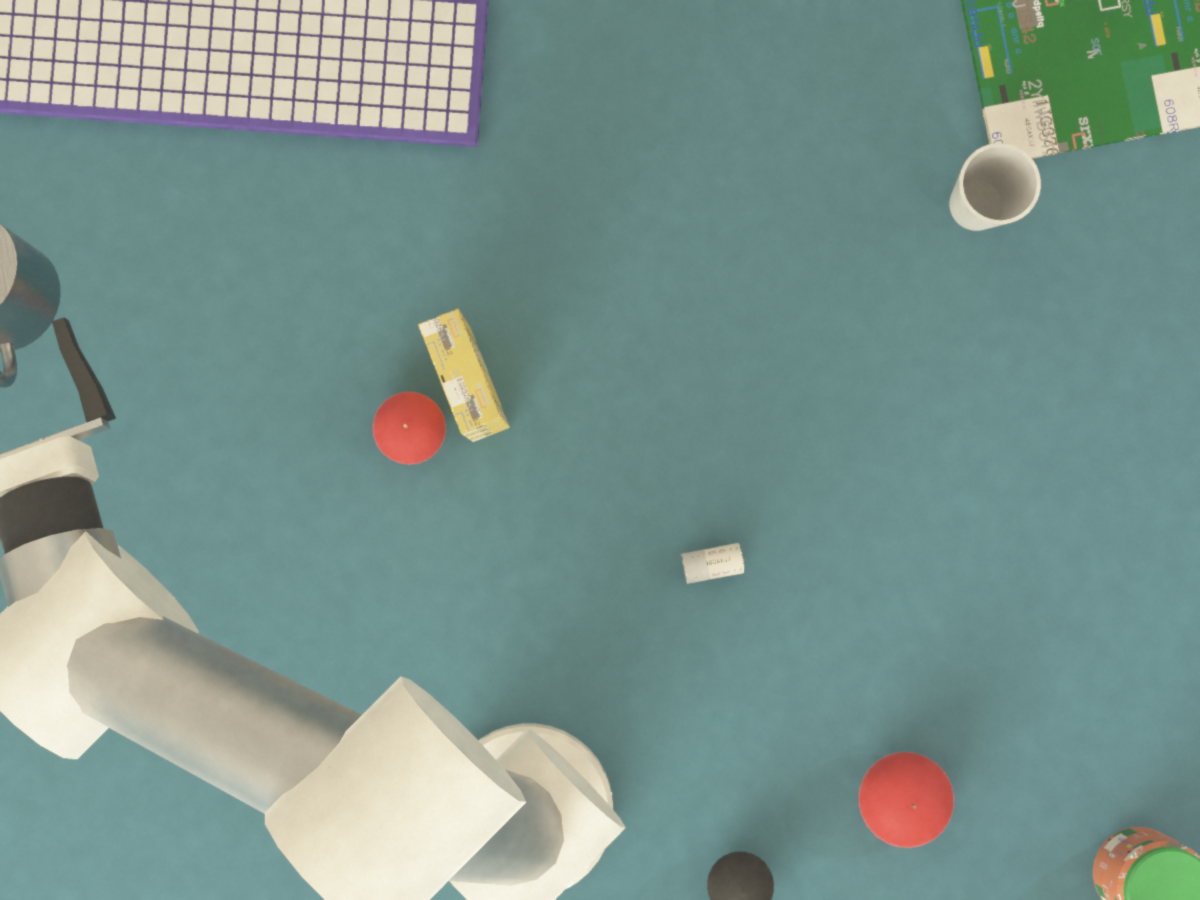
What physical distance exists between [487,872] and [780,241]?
64.6 centimetres

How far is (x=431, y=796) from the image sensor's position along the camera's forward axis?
1236 mm

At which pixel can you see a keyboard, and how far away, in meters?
(252, 65), 1.795 meters

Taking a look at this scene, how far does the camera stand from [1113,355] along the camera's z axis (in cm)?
180.0

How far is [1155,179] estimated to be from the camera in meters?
1.806

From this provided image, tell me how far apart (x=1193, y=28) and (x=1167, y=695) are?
577 mm

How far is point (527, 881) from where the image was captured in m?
1.584

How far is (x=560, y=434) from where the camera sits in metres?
1.797

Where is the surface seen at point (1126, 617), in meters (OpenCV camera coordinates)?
(0.453, 0.144, 1.792)

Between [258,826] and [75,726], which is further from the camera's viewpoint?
[258,826]

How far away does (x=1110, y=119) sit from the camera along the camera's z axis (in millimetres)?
1799

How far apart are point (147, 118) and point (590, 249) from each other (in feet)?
1.305

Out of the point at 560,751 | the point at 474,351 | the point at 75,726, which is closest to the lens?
the point at 75,726

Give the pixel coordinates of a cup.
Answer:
[995, 187]

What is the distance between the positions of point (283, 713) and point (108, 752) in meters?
0.536

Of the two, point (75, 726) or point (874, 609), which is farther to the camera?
point (874, 609)

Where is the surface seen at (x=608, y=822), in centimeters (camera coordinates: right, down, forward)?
(0.7, 28.7, 160.2)

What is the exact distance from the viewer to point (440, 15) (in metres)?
1.794

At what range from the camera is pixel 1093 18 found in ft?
5.912
